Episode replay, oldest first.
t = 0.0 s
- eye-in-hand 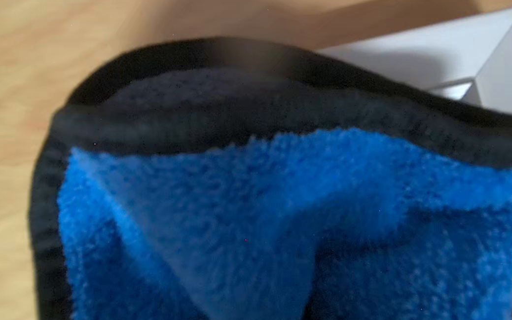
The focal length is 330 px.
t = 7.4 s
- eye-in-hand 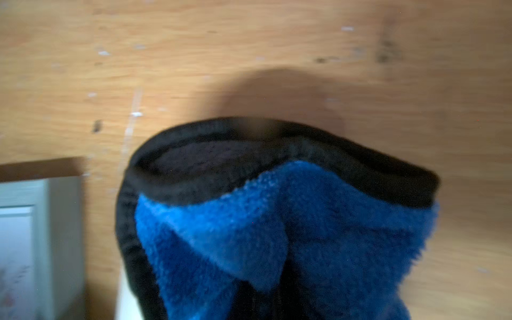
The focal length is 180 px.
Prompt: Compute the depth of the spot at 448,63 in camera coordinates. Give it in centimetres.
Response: 9.7 centimetres, roughly.

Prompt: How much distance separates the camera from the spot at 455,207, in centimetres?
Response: The camera is 9.6 centimetres from the spot at 455,207.

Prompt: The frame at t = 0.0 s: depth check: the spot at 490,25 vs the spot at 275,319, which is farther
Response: The spot at 490,25 is the farther one.

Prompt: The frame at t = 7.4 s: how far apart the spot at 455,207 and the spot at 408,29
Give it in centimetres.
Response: approx 9.4 centimetres

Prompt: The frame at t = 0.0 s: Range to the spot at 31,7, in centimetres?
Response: About 14.2 centimetres.

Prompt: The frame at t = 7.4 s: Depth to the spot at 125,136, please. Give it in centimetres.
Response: Roughly 12.9 centimetres.

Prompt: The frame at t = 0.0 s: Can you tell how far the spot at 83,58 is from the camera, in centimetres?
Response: The spot at 83,58 sits about 13.7 centimetres away.

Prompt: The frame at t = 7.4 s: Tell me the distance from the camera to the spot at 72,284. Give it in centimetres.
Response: That's 12.8 centimetres.

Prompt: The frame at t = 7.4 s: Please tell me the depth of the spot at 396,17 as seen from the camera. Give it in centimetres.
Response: The spot at 396,17 sits about 10.2 centimetres away.

